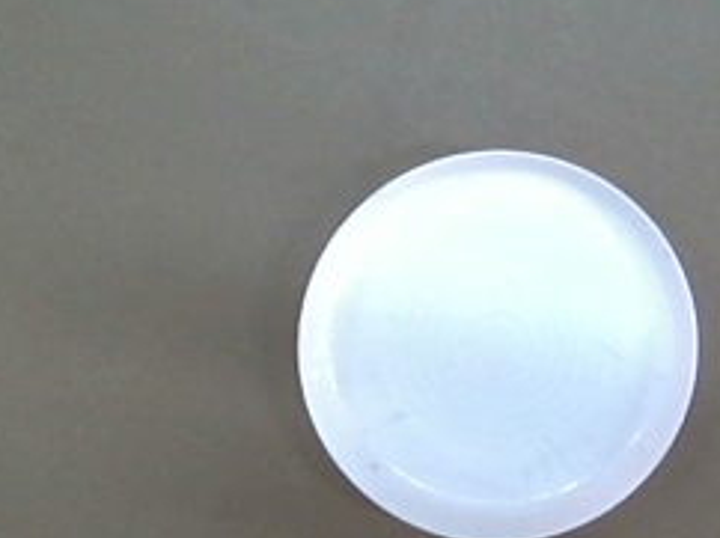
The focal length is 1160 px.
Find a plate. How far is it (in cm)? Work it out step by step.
Position in the image: (498, 346)
Edges: (299, 346), (697, 346)
Span in the image = 697 - 299 = 398 px
Physical span ≈ 18.6 cm
Depth = focal length × physical span / span in the image = 1160 × 18.6 / 398 = 54.2 cm
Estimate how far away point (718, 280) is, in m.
0.549
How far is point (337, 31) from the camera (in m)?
0.528
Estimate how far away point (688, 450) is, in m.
0.564
